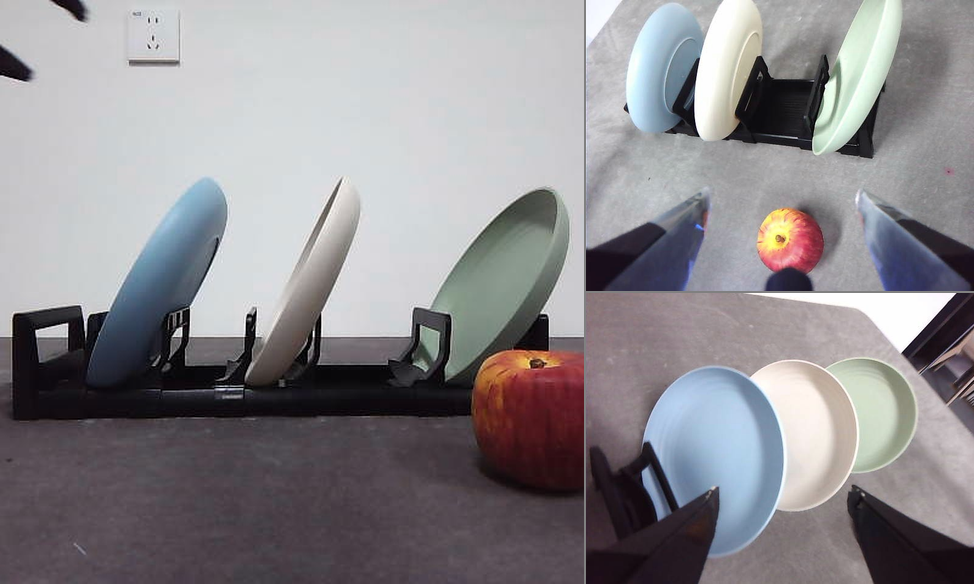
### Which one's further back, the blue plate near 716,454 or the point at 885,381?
the point at 885,381

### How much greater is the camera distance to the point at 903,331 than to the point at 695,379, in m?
1.069 metres

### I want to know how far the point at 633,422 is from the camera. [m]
0.409 metres

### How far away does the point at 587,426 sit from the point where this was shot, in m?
0.378 metres

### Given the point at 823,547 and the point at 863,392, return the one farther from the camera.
the point at 863,392

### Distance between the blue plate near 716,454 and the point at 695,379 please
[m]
0.093 metres

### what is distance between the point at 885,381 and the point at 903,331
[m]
1.115 metres

